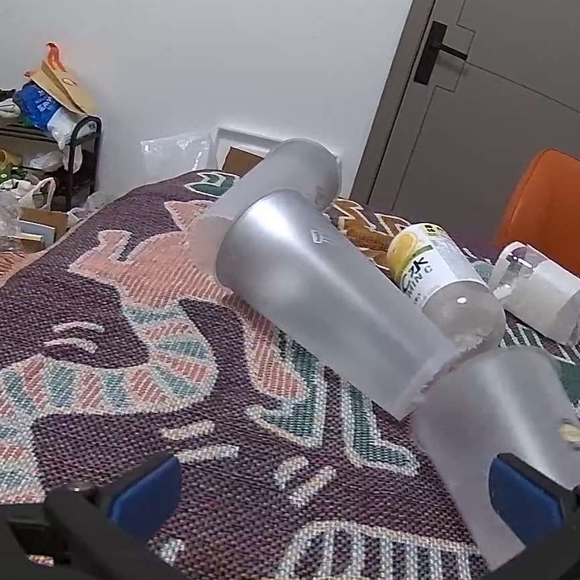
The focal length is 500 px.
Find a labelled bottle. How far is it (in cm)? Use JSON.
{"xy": [431, 271], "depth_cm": 36.0}
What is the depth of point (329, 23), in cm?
146.9
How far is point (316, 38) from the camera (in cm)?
150.0
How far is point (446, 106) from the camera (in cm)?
157.4
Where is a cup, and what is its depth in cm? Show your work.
Location: (281, 255)
Endpoints: (299, 342), (369, 260)
Span in the image = sqrt((369 - 299)^2 + (342 - 260)^2) = 108 px
Real span ≈ 6.5 cm
Distance from the camera = focal length * real span / span in the image = 500 * 6.5 / 108 = 30.1 cm
